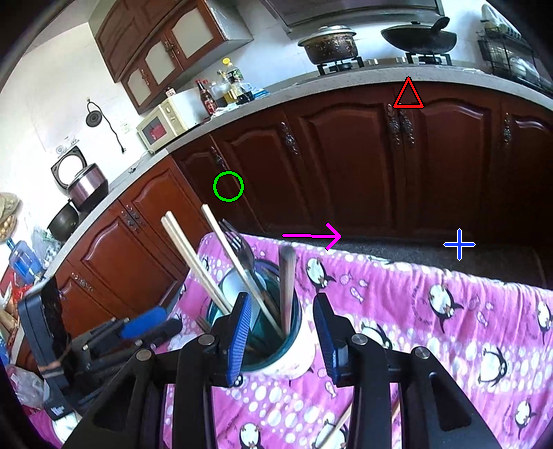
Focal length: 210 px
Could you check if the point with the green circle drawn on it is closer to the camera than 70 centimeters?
no

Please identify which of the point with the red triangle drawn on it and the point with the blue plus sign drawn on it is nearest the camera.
the point with the red triangle drawn on it

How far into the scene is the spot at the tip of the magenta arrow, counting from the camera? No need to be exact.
107 centimeters

